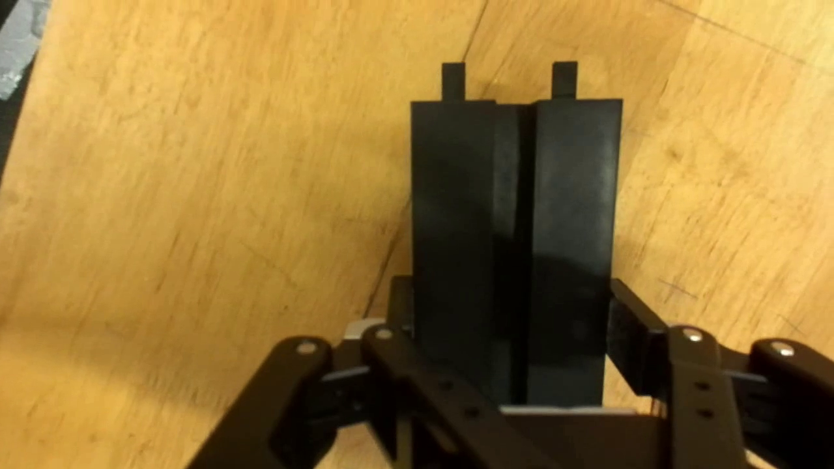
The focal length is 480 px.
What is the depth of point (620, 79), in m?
0.182
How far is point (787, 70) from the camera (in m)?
0.184
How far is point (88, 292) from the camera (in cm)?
18.4
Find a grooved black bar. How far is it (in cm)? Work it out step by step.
Position in the image: (577, 124)
Opposite edges: (532, 250), (611, 253)
Size in pixels = √((611 - 532)² + (253 - 250)²) = 79 px
True size ≈ 2.5 cm
Depth = focal length · true size / size in pixels = 480 · 2.5 / 79 = 15.2 cm
